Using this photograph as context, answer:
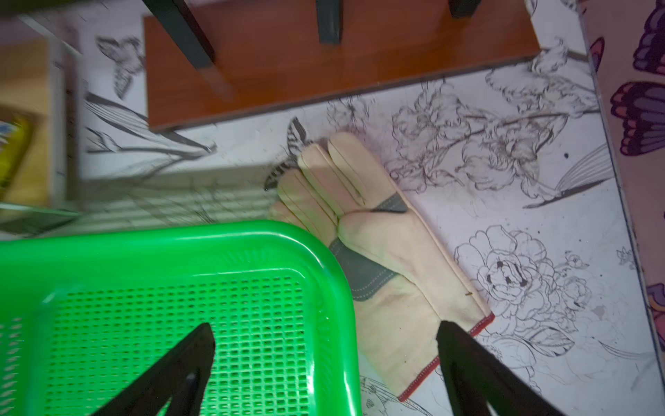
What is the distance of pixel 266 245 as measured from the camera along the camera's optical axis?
0.19 m

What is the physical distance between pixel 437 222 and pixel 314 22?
0.27m

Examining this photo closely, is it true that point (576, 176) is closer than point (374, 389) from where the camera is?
No

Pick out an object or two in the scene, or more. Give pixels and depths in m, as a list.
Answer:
- green basket [345,306]: 0.157 m
- beige work glove [388,252]: 0.241 m

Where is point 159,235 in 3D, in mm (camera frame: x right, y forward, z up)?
(-120, 167, -21)

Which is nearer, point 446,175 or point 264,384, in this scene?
point 264,384

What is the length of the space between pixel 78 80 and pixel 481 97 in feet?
1.69

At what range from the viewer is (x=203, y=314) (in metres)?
0.25

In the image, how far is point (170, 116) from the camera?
27.9cm

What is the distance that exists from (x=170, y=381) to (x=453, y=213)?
0.28 metres

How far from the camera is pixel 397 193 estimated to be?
0.833 feet

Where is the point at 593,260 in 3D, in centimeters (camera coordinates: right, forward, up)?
(28.8, 25.2, -5.7)

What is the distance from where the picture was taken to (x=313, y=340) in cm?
24.5

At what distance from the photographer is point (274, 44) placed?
289mm

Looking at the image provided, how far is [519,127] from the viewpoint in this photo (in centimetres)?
27.7

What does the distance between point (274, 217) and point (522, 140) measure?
0.984 feet

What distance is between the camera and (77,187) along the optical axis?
28.4 centimetres
